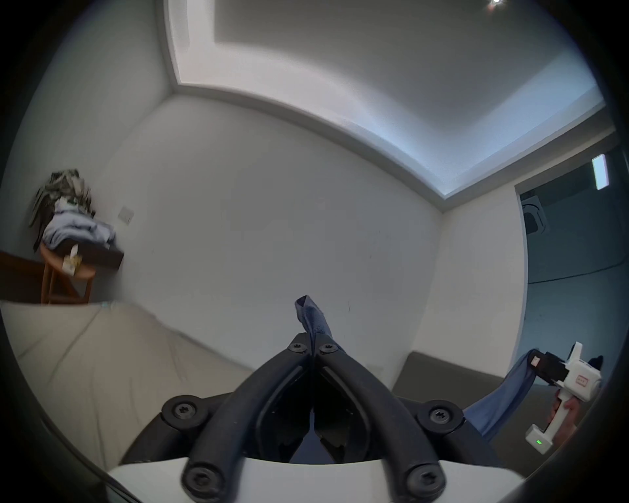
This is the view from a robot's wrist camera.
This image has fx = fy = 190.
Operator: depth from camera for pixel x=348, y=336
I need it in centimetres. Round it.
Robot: 117
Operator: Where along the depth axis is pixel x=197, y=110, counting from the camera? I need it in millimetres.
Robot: 1197
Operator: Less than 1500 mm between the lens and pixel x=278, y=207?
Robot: yes
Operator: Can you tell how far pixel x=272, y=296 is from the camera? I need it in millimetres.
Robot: 1114
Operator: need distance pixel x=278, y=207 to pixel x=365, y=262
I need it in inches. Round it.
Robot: 28
